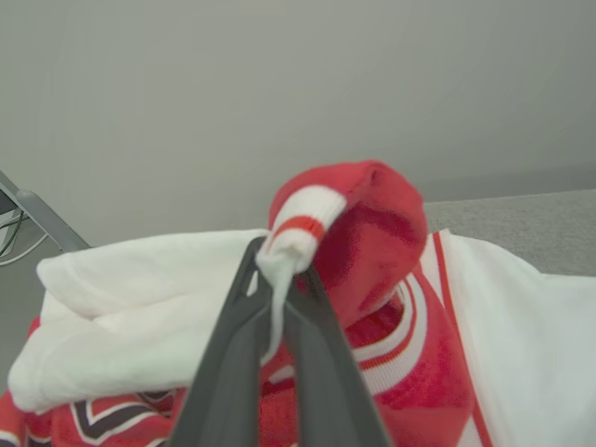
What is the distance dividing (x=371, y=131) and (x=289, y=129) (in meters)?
0.107

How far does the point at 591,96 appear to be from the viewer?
1.326 feet

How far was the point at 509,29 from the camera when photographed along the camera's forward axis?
367 millimetres

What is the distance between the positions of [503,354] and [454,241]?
0.066 m

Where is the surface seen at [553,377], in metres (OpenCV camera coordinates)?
(0.108, 0.066, 0.154)

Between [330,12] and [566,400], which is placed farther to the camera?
[330,12]

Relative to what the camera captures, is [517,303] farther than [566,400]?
Yes

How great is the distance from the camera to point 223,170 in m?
0.511

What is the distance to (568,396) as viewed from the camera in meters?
0.147

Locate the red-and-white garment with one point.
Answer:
(382, 316)

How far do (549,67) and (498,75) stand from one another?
50mm

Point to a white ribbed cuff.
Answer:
[301,213]

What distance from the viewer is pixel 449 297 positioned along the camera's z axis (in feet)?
0.605

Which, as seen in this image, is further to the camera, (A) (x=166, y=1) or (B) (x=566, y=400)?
(A) (x=166, y=1)

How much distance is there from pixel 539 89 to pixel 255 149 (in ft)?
1.133

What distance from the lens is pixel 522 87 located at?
40.9 centimetres

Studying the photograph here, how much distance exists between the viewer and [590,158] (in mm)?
460

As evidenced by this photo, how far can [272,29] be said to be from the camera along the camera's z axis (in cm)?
39.0

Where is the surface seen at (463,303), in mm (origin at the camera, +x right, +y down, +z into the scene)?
(82, 39, 181)
